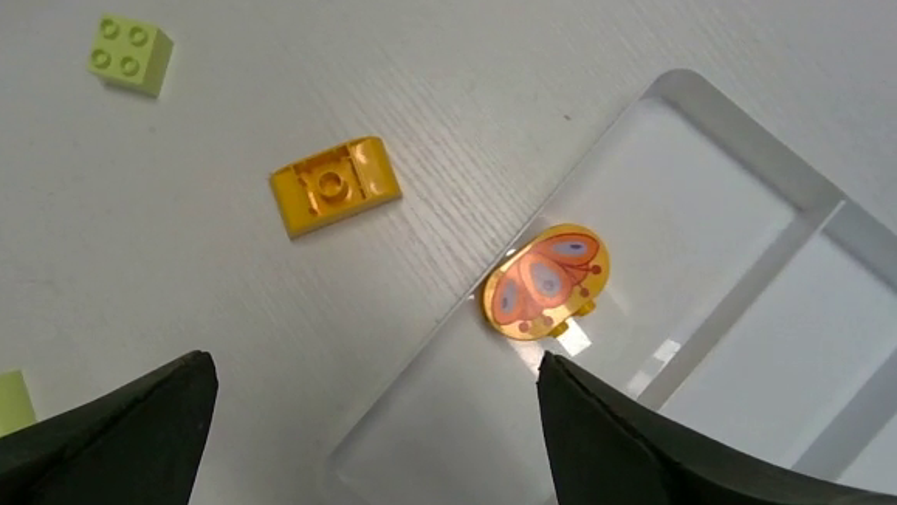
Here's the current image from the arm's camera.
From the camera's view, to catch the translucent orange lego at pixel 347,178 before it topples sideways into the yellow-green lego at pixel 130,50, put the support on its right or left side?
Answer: left
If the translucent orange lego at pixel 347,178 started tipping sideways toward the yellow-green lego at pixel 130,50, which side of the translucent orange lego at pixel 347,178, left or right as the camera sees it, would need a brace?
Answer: left
